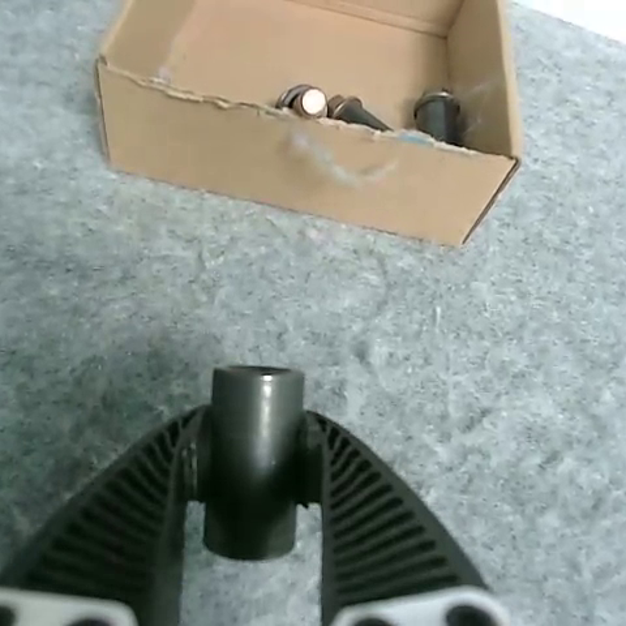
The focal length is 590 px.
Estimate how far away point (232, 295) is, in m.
0.214
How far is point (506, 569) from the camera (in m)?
0.177
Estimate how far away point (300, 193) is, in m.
0.231
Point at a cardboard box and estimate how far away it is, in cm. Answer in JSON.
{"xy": [194, 72], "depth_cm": 27.6}
